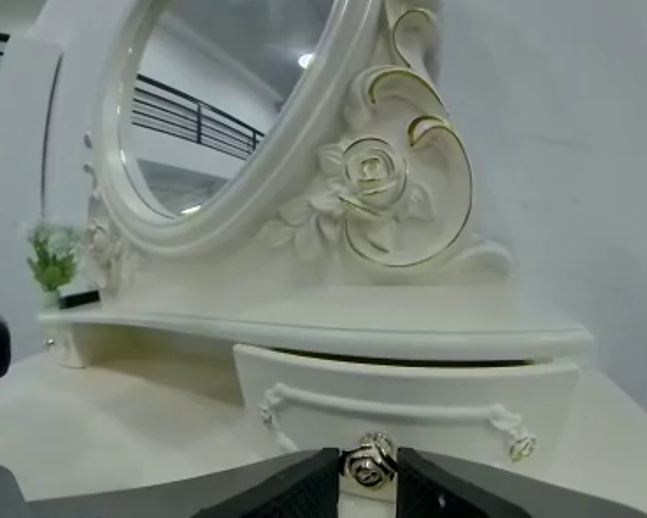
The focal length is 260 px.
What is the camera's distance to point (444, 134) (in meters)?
0.198

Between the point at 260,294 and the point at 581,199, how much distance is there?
1.097 ft

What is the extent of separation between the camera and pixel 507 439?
0.079 metres

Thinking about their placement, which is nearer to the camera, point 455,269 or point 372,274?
point 455,269

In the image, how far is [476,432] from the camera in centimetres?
8.5

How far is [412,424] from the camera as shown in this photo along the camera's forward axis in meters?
0.094

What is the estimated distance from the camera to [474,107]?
0.213 meters

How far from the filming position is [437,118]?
202 millimetres

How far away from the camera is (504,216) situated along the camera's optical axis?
20.7 cm

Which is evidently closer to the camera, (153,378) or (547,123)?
(547,123)

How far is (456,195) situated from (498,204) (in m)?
0.051

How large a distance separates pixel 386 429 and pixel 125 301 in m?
0.483

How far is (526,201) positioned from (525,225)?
22 mm

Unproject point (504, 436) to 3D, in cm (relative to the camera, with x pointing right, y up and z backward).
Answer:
(7.7, -7.4, -8.0)

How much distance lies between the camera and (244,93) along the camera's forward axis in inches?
103.92

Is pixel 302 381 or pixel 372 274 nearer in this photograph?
pixel 302 381

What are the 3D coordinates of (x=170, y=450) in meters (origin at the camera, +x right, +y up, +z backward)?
(-0.119, -0.132, -0.152)
